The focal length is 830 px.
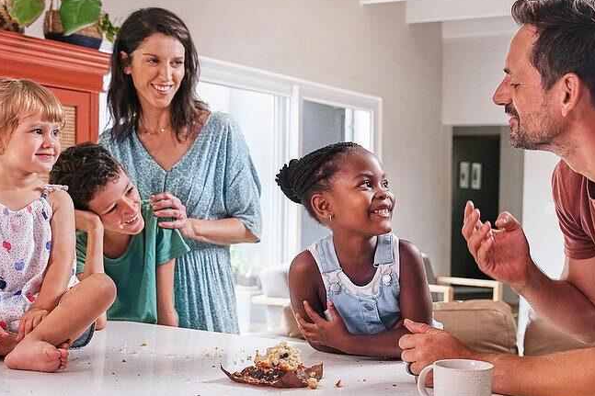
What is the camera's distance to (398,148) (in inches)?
263

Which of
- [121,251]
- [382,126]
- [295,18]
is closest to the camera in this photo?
[121,251]

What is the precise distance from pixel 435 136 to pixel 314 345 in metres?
5.68

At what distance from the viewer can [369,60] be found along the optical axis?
6245 millimetres

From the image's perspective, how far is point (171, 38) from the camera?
2194mm

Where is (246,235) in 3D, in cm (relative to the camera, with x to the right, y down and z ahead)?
(-14, 10, 224)

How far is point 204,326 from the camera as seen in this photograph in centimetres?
225

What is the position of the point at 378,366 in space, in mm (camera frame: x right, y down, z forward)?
(159, 331, 1611)

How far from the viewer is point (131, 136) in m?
2.25

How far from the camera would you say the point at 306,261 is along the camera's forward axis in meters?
1.79

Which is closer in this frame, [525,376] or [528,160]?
[525,376]

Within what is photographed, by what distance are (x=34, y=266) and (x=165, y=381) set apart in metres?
0.42

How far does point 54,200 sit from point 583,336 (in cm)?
113

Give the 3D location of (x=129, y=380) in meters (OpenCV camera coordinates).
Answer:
(-0.29, 0.32, 1.42)

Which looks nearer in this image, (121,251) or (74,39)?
(121,251)

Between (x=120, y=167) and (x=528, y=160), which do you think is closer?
(x=120, y=167)

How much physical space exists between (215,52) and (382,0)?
6.31 ft

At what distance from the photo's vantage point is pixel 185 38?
224 cm

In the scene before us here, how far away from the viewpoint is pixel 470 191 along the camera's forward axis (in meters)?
7.78

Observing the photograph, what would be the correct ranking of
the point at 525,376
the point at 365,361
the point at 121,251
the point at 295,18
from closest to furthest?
the point at 525,376
the point at 365,361
the point at 121,251
the point at 295,18

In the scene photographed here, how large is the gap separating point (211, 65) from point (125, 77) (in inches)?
94.8

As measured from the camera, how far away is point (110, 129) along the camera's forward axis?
231 centimetres

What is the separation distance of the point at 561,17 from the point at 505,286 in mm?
5741
